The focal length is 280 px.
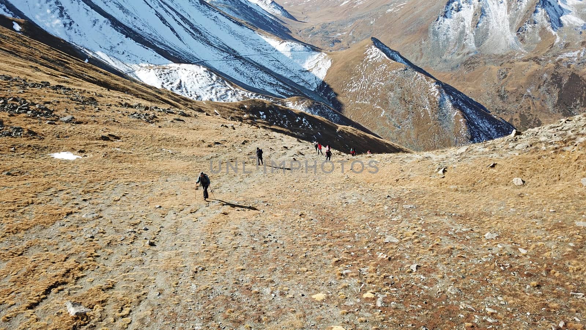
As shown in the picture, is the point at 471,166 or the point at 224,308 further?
the point at 471,166

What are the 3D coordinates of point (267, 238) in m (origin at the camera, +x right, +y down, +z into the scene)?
(-1.23, 3.54, 13.73)

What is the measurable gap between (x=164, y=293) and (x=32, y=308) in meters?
3.52

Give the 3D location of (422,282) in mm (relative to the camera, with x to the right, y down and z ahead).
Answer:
(4283, 3895, 9422)

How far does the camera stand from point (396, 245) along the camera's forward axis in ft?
39.4

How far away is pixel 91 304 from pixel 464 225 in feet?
47.9

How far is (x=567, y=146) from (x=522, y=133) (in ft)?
20.0

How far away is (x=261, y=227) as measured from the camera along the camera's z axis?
49.2ft

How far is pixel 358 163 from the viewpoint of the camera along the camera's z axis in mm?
28422

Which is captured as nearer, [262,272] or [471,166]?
[262,272]

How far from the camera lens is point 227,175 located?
26062 millimetres

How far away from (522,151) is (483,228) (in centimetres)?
885

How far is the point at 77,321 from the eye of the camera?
784cm

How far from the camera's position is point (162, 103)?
56031 millimetres

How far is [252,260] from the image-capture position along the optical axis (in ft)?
38.4

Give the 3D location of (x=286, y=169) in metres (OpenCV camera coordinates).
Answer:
(-0.61, 0.50, 28.98)

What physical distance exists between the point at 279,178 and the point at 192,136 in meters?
16.0

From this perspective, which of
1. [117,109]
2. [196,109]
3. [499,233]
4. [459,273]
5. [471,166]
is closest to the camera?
[459,273]

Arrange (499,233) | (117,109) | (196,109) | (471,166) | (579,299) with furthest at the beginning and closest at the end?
(196,109), (117,109), (471,166), (499,233), (579,299)

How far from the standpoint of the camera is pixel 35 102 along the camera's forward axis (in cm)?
3025

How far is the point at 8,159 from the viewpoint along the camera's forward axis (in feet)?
63.9

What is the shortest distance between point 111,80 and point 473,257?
69.7m
